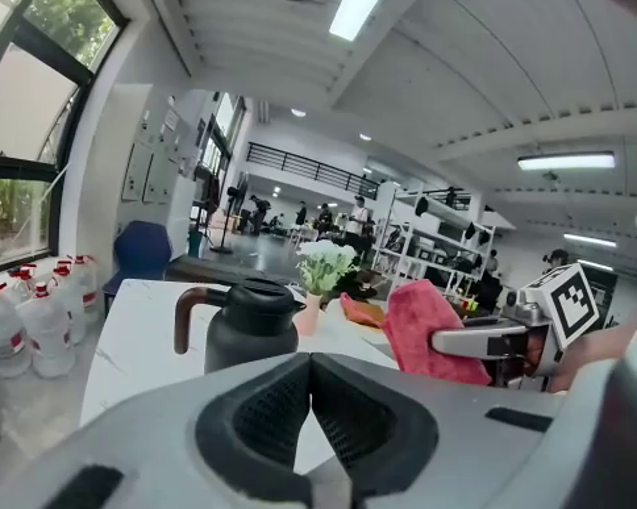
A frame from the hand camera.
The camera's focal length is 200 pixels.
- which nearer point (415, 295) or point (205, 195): point (415, 295)
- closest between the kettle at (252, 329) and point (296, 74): the kettle at (252, 329)
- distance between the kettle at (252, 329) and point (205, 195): 388.2 cm
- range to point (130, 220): 120.8 cm
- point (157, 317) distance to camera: 41.2 cm
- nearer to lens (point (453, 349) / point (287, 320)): point (453, 349)
